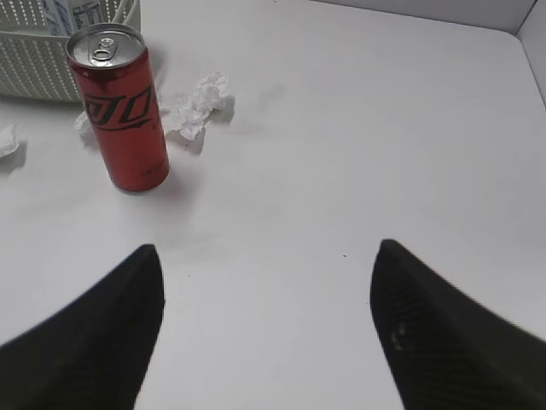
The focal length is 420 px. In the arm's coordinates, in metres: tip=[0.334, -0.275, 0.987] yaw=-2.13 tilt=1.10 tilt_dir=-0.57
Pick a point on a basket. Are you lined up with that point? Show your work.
Basket: at (52, 64)
Going straight down, the gripper lands: below the picture
Gap right in the picture ≈ -0.201 m
Gap up in the picture ≈ 0.295 m
Picture right, in the arm's axes = (cos(yaw), sin(yaw)) = (cos(-2.13), sin(-2.13)) = (-0.531, -0.848)
Picture up, in the arm's axes = (-sin(yaw), cos(yaw)) = (0.848, -0.531)
Move = gap right * picture right + gap up * picture up = -0.201 * (-0.531, -0.848) + 0.295 * (0.848, -0.531) = (0.357, 0.014) m
New position = tip + move = (0.334, -0.275) + (0.357, 0.014) = (0.691, -0.261) m
Distance to move = sqrt(0.357^2 + 0.014^2) = 0.357 m
Lined up (within 0.02 m)? 0.357 >= 0.02, so no
